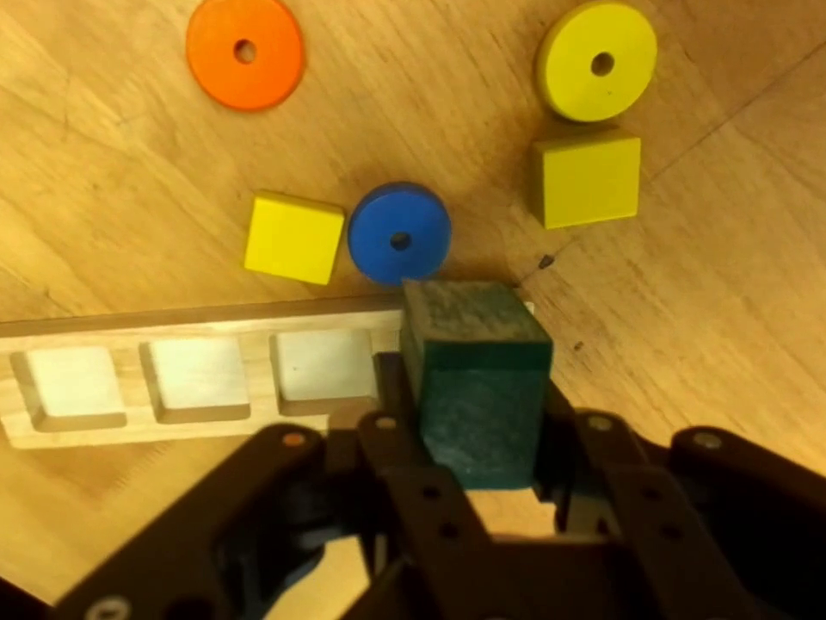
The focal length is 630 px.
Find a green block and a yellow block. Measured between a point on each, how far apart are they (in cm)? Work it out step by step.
Green block: at (483, 418), depth ≈ 14.0 cm
Yellow block: at (295, 238), depth ≈ 22.8 cm
Offset in the image plane ≈ 7.0 cm
Depth offset = 22.8 - 14.0 = 8.8 cm
Straight-line distance = sqrt(offset in the image plane^2 + depth offset^2) = sqrt(7.0^2 + 8.8^2) = 11.2 cm
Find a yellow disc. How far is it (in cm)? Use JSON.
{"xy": [598, 61], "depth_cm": 20.8}
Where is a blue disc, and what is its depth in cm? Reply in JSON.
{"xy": [399, 233], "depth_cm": 23.4}
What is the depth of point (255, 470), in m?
0.109
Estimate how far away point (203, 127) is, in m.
0.220
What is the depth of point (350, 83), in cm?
21.5
